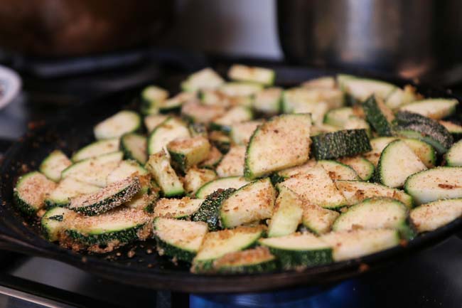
What is the longest dimension of the zucchini slice at column 109, row 227? Answer in centimeters.
about 4.6 centimetres
